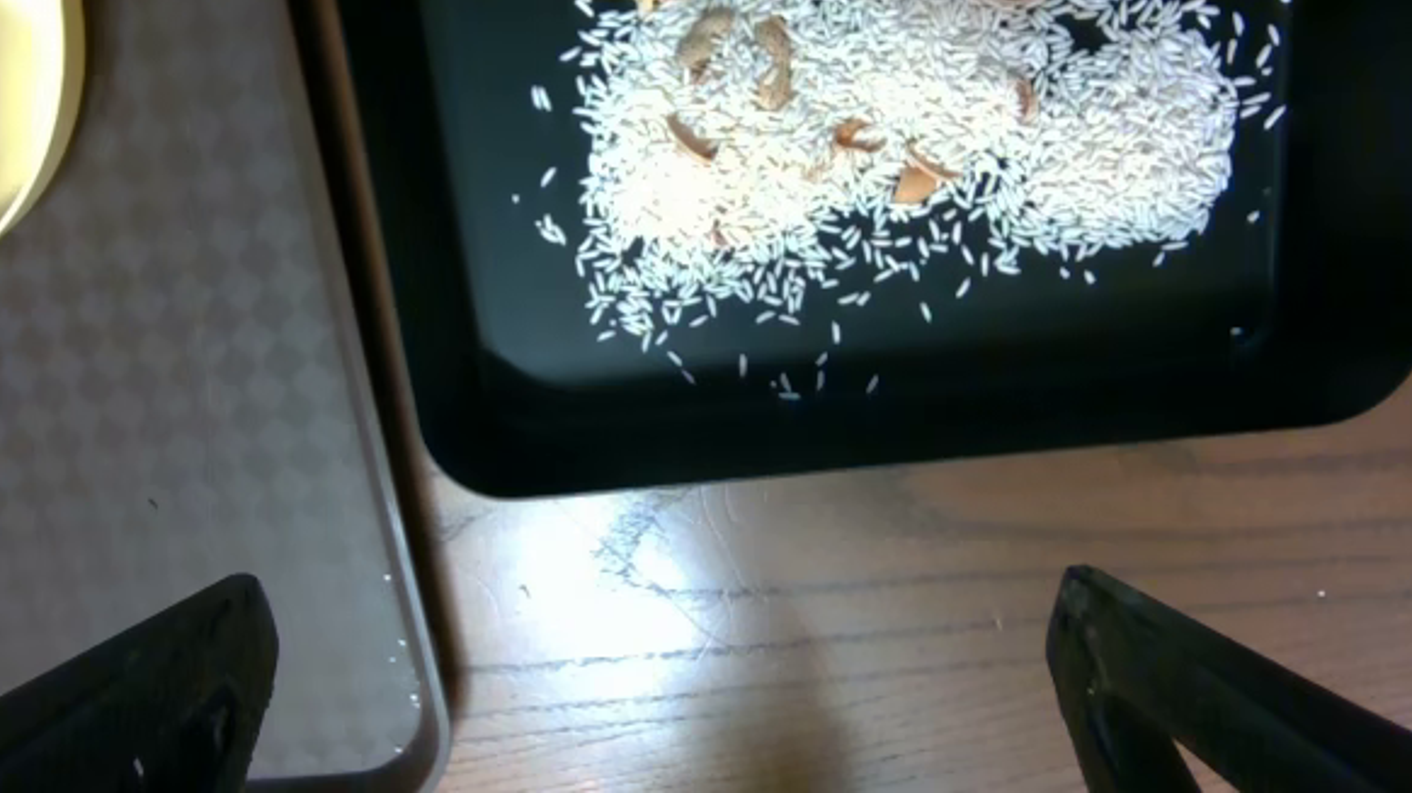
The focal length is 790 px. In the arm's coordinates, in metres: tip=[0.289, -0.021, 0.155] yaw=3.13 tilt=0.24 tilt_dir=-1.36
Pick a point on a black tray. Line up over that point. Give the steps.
Black tray: at (1059, 364)
Where the gripper would land: (674, 360)
Offset right in the picture ≈ 0.122 m
Offset up in the picture ≈ 0.001 m
Picture right, in the arm's axes = (cos(yaw), sin(yaw)) = (cos(3.13), sin(3.13)) = (-1.000, 0.012)
Picture up, in the arm's axes = (-sin(yaw), cos(yaw)) = (-0.012, -1.000)
Move = offset right * picture right + offset up * picture up = 0.122 * (-1.000, 0.012) + 0.001 * (-0.012, -1.000) = (-0.122, 0.000) m
Goal = tip + move = (0.289, -0.021) + (-0.122, 0.000) = (0.167, -0.021) m
Distance to move = sqrt((-0.122)^2 + 0.000^2) = 0.122 m
Already lined up (within 0.02 m)? 0.122 >= 0.02, so no
